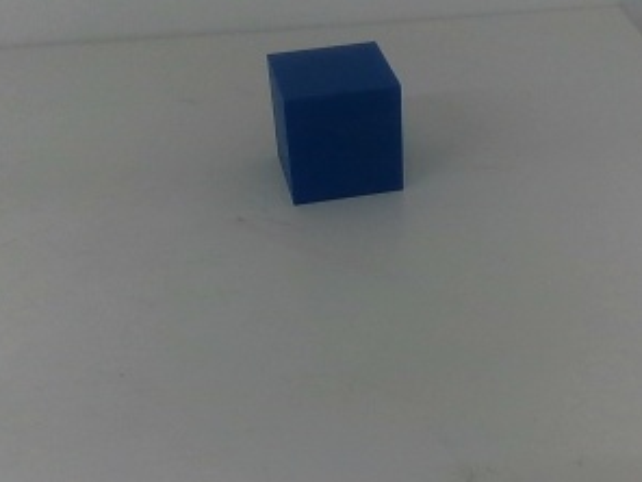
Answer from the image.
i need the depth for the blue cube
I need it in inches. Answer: Close to 16.6 inches.
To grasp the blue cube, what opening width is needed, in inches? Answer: Somewhere near 2.2 inches.
